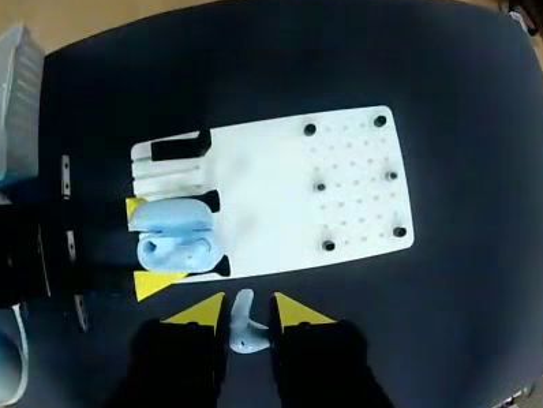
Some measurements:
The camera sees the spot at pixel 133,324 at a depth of 29 centimeters.
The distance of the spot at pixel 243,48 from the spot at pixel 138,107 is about 14 centimeters.
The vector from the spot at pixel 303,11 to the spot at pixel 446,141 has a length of 24 centimeters.
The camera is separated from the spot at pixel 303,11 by 31 centimeters.
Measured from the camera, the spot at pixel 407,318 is 29 centimeters away.
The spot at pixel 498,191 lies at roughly 29 centimeters from the camera.
